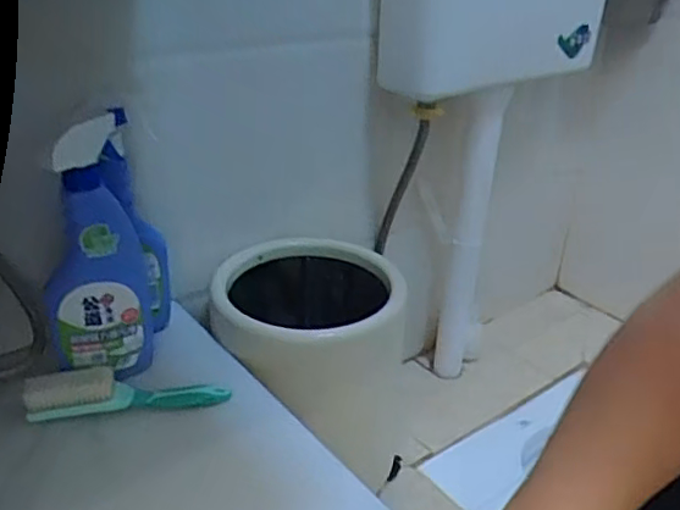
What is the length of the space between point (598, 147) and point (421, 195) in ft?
1.291

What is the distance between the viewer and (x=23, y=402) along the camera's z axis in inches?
25.67

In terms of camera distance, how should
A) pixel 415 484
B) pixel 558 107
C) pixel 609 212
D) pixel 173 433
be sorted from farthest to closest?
1. pixel 609 212
2. pixel 558 107
3. pixel 415 484
4. pixel 173 433

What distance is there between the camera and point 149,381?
2.347ft

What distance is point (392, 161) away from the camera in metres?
0.988

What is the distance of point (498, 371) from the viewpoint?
4.067 ft

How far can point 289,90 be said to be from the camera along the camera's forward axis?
2.932 ft

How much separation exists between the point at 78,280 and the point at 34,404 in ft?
0.415

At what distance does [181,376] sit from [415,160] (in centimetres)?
47.4

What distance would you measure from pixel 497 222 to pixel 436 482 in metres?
0.506

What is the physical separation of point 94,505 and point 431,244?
0.727 meters

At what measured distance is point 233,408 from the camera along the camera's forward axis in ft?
2.198

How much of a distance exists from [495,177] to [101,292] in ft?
2.392

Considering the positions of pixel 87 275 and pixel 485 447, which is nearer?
pixel 87 275

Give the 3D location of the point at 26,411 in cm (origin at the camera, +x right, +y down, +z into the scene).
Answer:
(-29.9, 14.9, 64.9)

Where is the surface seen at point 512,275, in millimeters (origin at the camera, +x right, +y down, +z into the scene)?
(353, 41, 1398)

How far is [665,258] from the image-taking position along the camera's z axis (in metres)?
1.470

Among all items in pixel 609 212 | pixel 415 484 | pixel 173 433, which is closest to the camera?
pixel 173 433

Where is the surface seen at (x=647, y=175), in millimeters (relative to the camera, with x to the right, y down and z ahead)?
(592, -154, 1313)

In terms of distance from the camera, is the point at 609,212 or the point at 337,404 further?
the point at 609,212

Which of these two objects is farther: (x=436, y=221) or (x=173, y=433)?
(x=436, y=221)

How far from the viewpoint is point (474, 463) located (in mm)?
1026

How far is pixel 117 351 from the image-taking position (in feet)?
2.274
